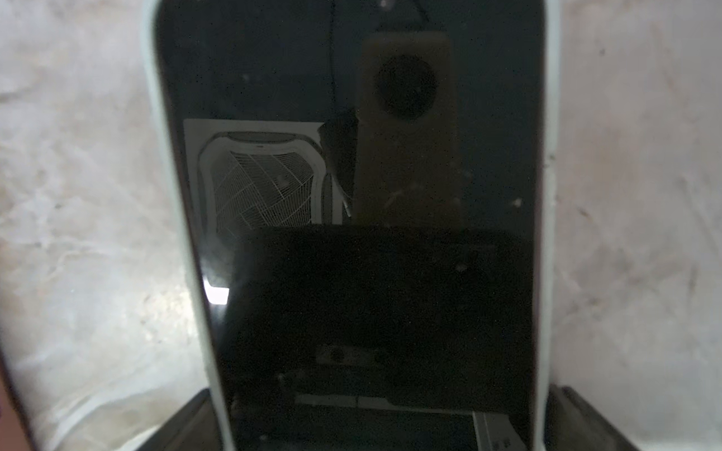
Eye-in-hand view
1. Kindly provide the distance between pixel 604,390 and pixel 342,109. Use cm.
9
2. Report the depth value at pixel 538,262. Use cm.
8
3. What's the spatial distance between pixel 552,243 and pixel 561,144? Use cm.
2
